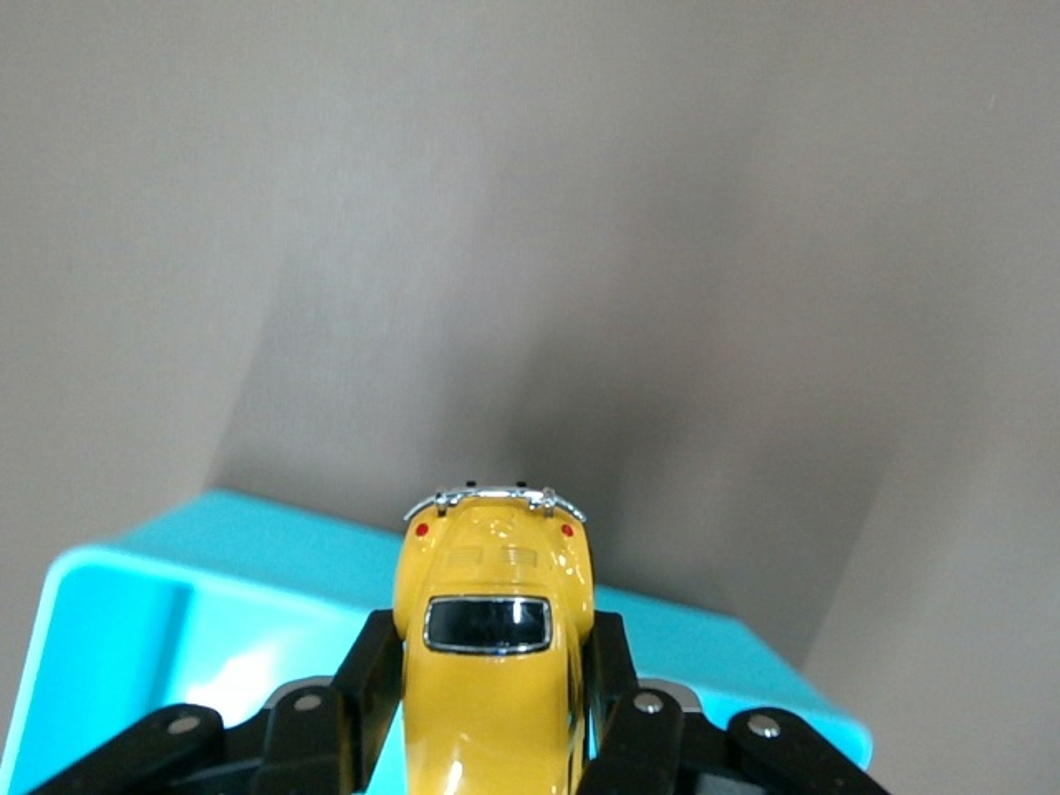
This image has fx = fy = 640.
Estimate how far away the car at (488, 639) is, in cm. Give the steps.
Real size ≈ 3.9 cm
Edge pixels: (403, 639), (585, 639)
Size in the image = 585 - 403 = 182 px
Distance = focal length × real size / size in the image = 640 × 3.9 / 182 = 13.7 cm
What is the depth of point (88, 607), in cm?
22.9
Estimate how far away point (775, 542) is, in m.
0.350
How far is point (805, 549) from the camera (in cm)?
35.3
